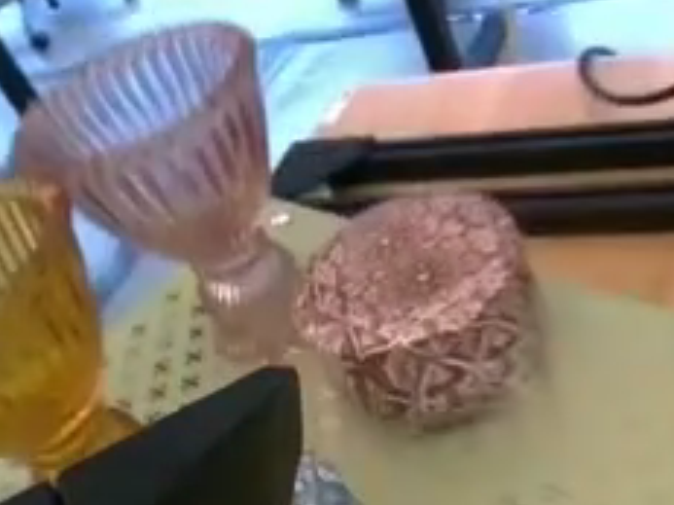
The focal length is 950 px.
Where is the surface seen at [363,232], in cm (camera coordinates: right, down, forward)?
(0.8, -0.6, 25.6)

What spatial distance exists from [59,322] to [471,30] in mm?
2367

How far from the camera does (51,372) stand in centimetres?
23.0

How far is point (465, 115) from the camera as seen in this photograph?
0.605 meters

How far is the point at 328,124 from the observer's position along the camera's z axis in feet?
2.175

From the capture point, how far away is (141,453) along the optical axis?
8.4 centimetres

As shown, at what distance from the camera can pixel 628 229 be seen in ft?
1.554

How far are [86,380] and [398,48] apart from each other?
240.0cm

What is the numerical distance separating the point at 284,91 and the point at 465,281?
2422 mm

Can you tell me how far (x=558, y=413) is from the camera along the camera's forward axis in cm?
23.4

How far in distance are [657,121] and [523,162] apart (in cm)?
7.8

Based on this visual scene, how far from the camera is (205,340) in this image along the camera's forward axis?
0.315 metres

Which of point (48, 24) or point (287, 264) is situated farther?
point (48, 24)

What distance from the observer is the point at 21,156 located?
0.246 metres

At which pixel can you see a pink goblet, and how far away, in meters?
(159,150), 0.246 meters

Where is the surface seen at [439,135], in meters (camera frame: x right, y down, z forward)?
(0.066, -0.074, 0.600)

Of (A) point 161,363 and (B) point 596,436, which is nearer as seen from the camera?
(B) point 596,436

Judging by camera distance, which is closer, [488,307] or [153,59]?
[488,307]
